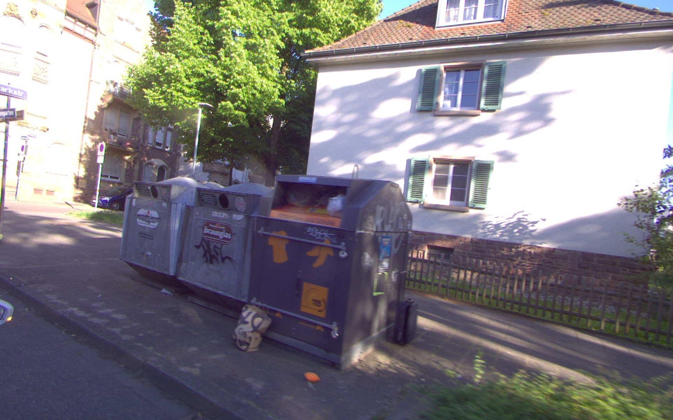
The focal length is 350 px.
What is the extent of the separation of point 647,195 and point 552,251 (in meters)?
2.38

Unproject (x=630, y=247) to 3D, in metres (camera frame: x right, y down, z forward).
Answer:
(7.34, 0.69, 8.70)

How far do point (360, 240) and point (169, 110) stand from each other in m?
13.8

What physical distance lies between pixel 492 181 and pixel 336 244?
818cm

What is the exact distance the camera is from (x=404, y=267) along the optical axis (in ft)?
14.2

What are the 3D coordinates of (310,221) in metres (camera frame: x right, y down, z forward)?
(-0.27, 0.02, 3.33)

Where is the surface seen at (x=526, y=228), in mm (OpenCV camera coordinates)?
(5255, 240, 9632)

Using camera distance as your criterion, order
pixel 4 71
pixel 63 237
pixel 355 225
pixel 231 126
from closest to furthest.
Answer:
pixel 355 225, pixel 63 237, pixel 231 126, pixel 4 71

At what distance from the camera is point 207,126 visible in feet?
57.7

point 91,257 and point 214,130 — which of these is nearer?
point 91,257

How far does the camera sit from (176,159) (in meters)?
33.0

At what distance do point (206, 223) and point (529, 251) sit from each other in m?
8.72

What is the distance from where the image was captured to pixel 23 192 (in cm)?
2242

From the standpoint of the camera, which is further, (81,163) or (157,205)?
(81,163)

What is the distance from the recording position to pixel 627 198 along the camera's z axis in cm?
789

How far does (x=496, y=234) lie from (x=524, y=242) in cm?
75

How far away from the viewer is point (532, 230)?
957 cm

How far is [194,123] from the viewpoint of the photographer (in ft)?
46.0

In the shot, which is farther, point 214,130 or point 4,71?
point 4,71

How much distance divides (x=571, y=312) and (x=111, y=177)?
1219 inches

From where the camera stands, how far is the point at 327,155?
40.0ft

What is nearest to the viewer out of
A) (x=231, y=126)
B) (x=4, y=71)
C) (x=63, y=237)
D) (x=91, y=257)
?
(x=91, y=257)

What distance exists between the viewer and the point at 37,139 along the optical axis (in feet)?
74.8
